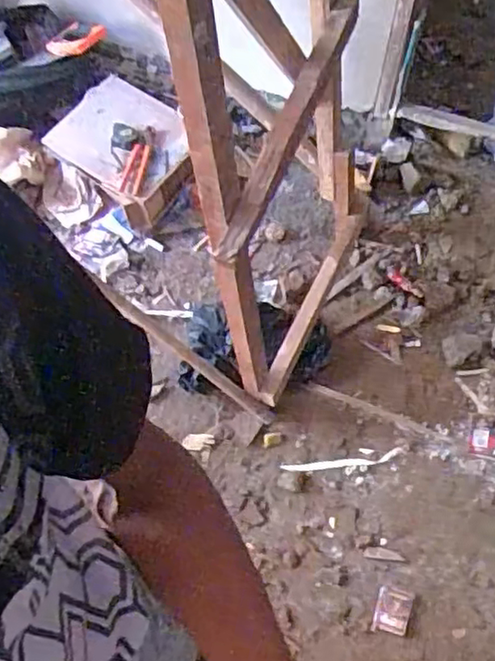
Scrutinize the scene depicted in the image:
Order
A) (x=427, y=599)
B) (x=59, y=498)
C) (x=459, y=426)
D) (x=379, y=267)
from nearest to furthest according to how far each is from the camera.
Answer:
(x=59, y=498), (x=427, y=599), (x=459, y=426), (x=379, y=267)

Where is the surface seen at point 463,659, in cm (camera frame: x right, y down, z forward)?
(44.3, 67.6, 125.5)

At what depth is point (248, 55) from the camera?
173.4 centimetres

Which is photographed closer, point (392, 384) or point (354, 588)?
point (354, 588)

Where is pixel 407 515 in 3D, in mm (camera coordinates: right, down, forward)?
(363, 421, 1407)

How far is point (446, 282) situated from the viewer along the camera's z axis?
165.7 centimetres

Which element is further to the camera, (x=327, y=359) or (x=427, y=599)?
(x=327, y=359)

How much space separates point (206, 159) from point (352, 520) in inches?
35.54

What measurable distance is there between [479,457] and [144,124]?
1.212 m

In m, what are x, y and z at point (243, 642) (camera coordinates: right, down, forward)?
(-0.007, 0.643, 1.298)

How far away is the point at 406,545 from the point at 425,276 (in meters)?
0.699

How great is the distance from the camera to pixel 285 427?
1512 millimetres

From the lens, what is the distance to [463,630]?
1285 millimetres

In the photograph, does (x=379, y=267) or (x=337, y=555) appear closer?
(x=337, y=555)

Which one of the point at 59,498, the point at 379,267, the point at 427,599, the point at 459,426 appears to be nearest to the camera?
the point at 59,498

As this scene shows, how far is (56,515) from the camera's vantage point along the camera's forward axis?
43.0 cm

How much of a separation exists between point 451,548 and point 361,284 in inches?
27.27

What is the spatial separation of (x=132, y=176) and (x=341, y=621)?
1.184 metres

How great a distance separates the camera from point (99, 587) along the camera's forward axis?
45.1cm

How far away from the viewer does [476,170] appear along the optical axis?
1762 millimetres

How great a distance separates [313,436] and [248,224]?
2.263ft

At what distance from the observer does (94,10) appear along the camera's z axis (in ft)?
5.853

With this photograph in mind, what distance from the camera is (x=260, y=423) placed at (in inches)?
59.31
